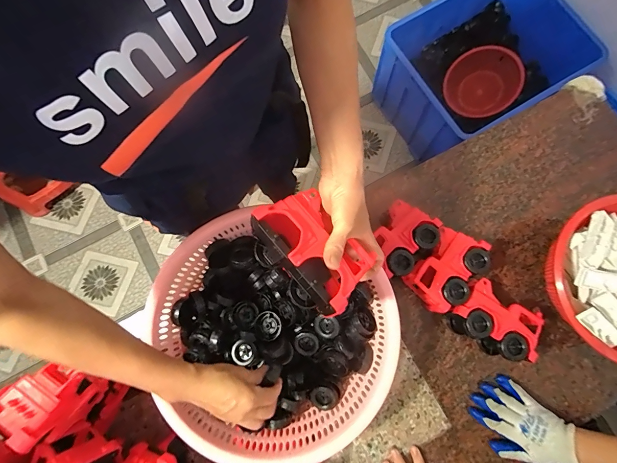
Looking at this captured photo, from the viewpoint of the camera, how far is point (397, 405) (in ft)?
2.025

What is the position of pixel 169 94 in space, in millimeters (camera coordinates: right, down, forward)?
(-95, -94, 224)

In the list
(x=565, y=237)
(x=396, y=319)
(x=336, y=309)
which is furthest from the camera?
(x=565, y=237)

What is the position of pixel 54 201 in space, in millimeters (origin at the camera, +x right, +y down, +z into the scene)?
(-1025, -123, 1315)

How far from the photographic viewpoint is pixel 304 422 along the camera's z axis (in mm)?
556

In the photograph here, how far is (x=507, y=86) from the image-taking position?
1286 millimetres

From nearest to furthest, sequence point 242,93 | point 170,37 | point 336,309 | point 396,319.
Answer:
point 170,37, point 242,93, point 336,309, point 396,319

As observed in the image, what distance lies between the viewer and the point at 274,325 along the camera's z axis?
0.549m

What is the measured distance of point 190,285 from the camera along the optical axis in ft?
1.915

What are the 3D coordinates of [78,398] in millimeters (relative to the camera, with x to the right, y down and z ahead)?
(-324, 235, 459)

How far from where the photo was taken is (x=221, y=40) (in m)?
0.220

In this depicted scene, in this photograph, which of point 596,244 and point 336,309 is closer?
point 336,309

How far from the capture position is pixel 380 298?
52.9 cm

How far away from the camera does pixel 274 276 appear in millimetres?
568

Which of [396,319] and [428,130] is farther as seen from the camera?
[428,130]

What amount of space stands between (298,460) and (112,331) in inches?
12.72

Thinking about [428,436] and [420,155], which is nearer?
[428,436]

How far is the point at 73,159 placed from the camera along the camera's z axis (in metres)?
0.219

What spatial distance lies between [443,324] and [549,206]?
34.7cm

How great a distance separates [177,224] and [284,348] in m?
0.270

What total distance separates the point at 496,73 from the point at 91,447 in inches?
64.23

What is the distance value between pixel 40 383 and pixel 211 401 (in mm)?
222

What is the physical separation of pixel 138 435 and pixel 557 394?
79.1 cm
